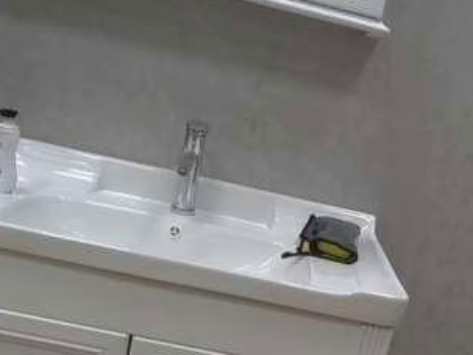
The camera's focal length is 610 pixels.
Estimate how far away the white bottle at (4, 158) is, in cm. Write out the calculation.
True size ≈ 14.4 cm
Opposite edges: (2, 193), (7, 110)
Size in pixels = √((7 - 2)² + (193 - 110)²) = 83 px
Distance = focal length · true size / size in pixels = 610 · 14.4 / 83 = 105.8 cm
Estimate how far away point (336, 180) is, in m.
1.31
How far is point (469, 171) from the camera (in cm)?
131.5
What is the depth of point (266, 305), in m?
0.89
